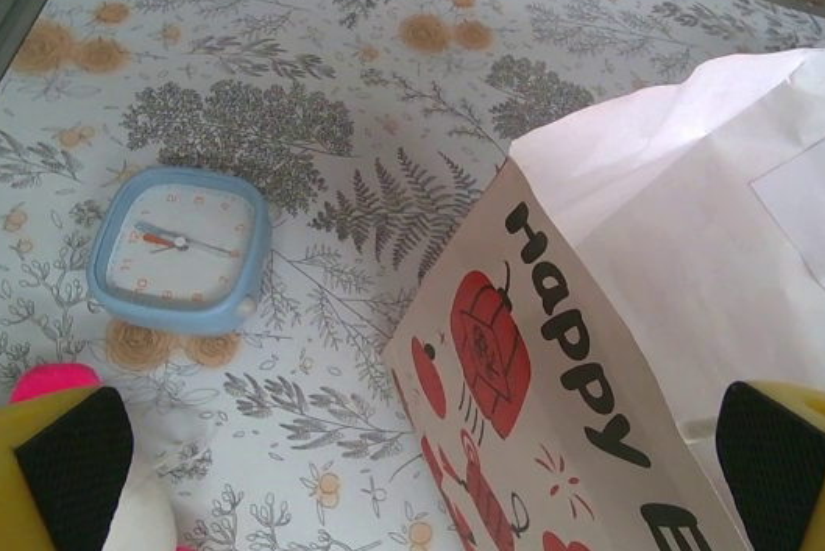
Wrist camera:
From the wrist camera, does the blue clock seen at (178, 258) show up left or right of the gripper? Tell me briefly. Answer: Left!
From the wrist camera, does the paper bag seen at (677, 242) show up left or right of the gripper? Tell me briefly. Answer: Right!
How far must the end effector move forward until its tips are level with the blue clock seen at (178, 258) in centimetres? Tell me briefly. Answer: 22.2 centimeters forward.
